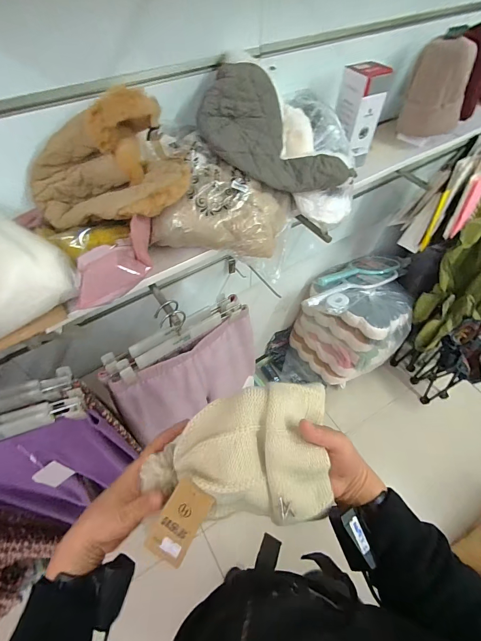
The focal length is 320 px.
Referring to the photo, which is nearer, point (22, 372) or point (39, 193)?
point (39, 193)

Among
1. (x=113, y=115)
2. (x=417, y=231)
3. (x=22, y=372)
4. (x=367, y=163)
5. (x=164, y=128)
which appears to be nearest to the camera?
(x=113, y=115)

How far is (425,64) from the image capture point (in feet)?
2.688

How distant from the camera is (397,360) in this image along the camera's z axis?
1823mm

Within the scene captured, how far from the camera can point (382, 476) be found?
172.7 centimetres

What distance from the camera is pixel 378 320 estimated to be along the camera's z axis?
135.1 centimetres

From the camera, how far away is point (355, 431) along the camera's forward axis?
178.0 centimetres

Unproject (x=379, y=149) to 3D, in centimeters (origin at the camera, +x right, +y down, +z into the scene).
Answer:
(42.6, -52.2, 97.4)

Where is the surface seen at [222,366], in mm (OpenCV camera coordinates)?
(-50, 124, 859)

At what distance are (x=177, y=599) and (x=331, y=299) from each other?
1162mm

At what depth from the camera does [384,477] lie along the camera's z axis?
5.654 ft

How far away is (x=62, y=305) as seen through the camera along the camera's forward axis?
0.565 metres

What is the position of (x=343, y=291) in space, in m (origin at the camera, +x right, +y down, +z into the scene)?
(0.472, -0.132, 1.455)

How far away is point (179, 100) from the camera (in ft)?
2.014

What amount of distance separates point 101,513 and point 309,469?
0.263 m

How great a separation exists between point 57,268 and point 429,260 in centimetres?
169.0

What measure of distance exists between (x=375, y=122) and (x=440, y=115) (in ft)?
0.827

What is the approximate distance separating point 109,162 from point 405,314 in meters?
1.324

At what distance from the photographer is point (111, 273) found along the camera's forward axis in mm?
542

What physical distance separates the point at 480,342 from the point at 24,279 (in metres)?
1.787

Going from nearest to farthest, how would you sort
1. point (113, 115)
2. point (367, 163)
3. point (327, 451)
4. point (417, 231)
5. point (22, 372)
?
point (327, 451), point (113, 115), point (22, 372), point (367, 163), point (417, 231)

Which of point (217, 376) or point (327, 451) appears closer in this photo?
point (327, 451)

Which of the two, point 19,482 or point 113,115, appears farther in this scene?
point 19,482
